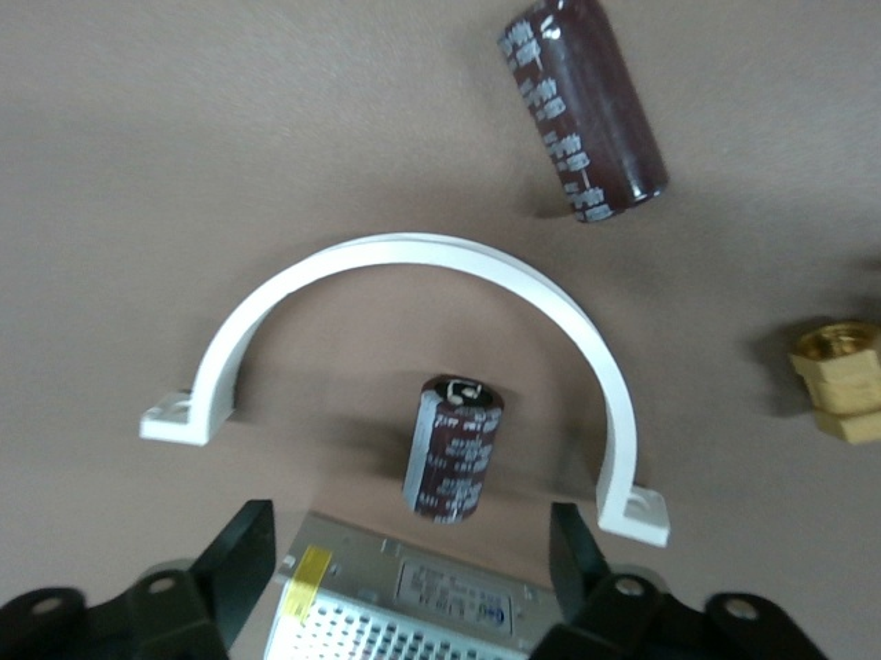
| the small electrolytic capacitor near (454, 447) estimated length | 53 mm. |
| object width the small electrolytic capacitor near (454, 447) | 28 mm. |
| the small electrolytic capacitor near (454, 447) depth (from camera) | 183 mm. |
